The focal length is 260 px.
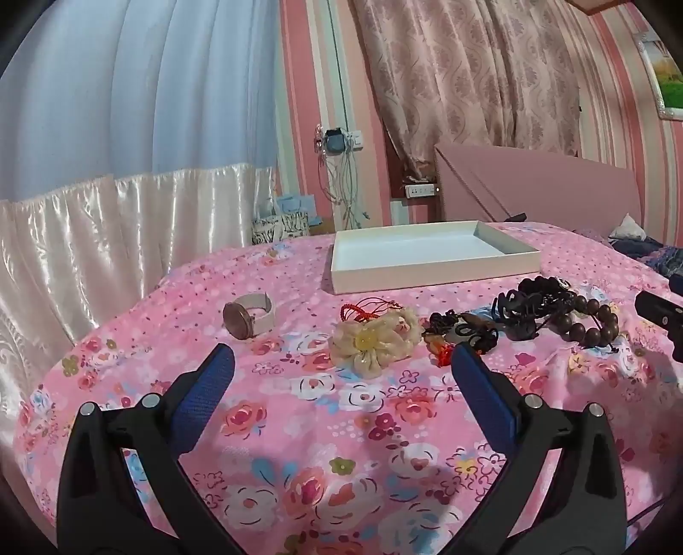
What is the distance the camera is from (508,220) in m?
1.11

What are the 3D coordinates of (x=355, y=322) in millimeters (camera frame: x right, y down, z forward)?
(13, 46, 239)

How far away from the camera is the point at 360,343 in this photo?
0.22 meters

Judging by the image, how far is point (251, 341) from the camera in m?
0.27

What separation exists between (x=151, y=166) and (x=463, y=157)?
4.096 feet

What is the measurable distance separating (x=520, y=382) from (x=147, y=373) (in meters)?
0.34

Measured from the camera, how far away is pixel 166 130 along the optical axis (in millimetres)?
444

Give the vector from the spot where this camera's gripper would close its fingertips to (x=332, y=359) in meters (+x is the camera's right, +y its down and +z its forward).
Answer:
(-0.007, 0.042, 0.096)

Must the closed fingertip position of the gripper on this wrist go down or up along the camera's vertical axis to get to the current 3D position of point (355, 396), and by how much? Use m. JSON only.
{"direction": "down", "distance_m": 0.057}

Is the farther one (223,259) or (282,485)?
(223,259)

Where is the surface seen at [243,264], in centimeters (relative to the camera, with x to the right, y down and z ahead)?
(-18.7, -1.6, 48.0)

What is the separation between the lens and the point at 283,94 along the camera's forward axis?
1.08 meters

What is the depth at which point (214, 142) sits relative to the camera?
638mm

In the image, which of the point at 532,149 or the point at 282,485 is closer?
the point at 282,485

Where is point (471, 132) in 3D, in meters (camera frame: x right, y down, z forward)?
(0.674, -0.722, 1.105)

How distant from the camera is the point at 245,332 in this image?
0.27 m

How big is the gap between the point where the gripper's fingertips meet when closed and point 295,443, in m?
0.08

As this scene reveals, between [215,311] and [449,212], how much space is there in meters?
1.10

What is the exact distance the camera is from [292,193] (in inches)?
50.06

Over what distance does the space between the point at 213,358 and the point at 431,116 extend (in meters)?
1.35

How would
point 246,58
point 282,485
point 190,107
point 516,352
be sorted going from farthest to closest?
point 246,58
point 190,107
point 516,352
point 282,485

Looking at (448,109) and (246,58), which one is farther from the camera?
(448,109)

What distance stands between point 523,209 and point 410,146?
2.219 ft

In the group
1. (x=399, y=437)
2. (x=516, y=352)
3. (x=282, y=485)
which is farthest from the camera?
(x=516, y=352)

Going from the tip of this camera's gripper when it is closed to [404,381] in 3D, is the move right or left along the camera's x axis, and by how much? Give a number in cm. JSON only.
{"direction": "right", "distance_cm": 4.9}

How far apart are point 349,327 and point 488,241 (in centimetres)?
40.9

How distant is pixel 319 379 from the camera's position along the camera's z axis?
0.665 ft
